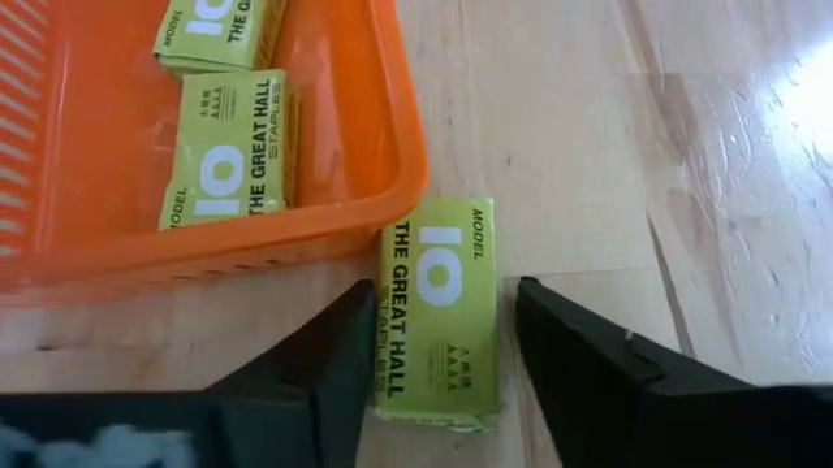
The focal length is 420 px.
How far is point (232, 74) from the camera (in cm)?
11.6
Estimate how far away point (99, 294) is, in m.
0.111
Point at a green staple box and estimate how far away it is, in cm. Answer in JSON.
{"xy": [437, 388], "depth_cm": 9.3}
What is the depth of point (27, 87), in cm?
12.4
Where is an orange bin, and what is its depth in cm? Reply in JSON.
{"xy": [87, 90], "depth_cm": 13.1}
